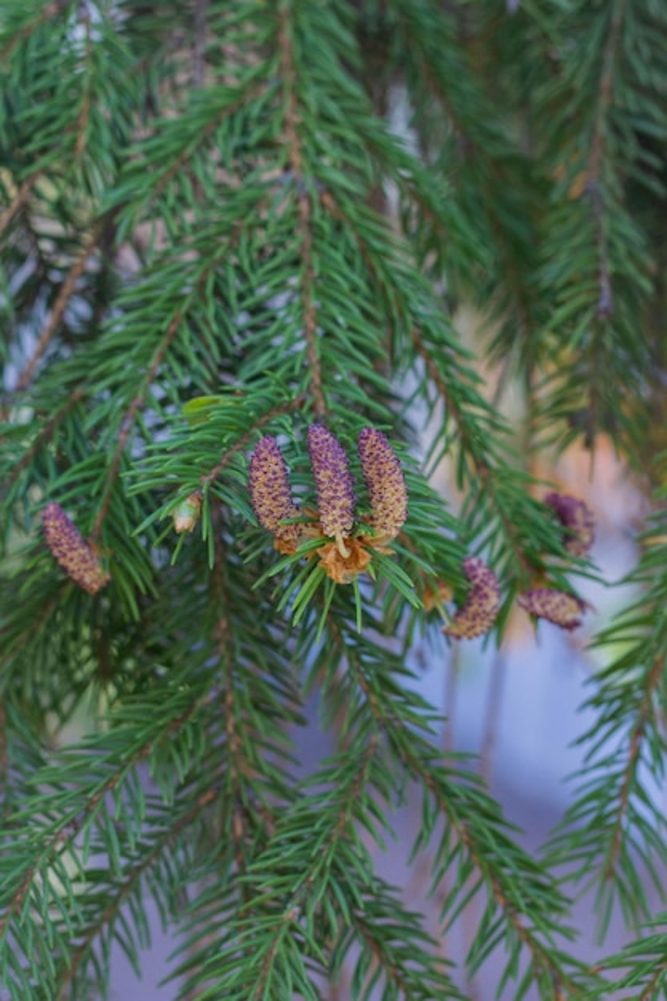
Operator: What depth would a depth sensor at the camera report for the conifer branch seen at (459,824)? (Unit: inches) A rough figure will do. Answer in JSON.
Robot: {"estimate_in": 14}
Operator: What is the distance between the camera and the spruce branch seen at (130,888)? (Unit: inches) A rough figure will do. Answer in JSON.
Robot: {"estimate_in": 14}
Operator: depth from camera for the young cone seen at (331,485)
(Unit: inches) A rough figure will do. Answer in JSON.
Robot: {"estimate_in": 12}
Operator: How far is the cone cluster seen at (331,499) from me, looking through this camera? (Unit: inches) A rough figure will do. Answer in JSON.
Robot: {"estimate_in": 12}
Operator: What's the camera depth reading for the hanging branch seen at (59,307)? (Unit: inches) A rough figure will do. Answer in JSON.
Robot: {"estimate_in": 15}
